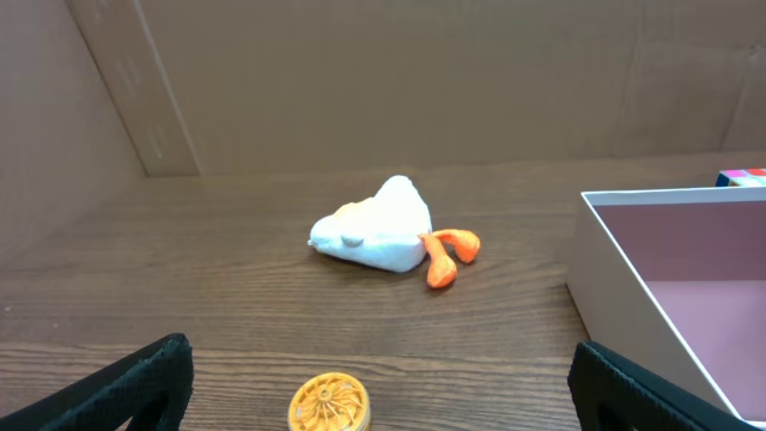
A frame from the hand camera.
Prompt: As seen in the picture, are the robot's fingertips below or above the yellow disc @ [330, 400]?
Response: In the picture, the robot's fingertips are above the yellow disc @ [330, 400].

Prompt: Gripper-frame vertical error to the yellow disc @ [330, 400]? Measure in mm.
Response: Move 141 millimeters down.

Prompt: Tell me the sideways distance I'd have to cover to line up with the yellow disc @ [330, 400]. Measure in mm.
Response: Maybe 34 millimeters left.

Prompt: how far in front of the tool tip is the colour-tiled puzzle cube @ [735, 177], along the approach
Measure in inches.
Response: Roughly 11.0 inches.

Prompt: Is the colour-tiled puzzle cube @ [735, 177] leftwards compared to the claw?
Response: no

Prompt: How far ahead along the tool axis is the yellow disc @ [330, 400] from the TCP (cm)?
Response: Still 9.9 centimeters.

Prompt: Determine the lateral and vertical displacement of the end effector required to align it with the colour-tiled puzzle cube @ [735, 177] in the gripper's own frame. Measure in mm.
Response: It's 338 millimeters right and 57 millimeters down.

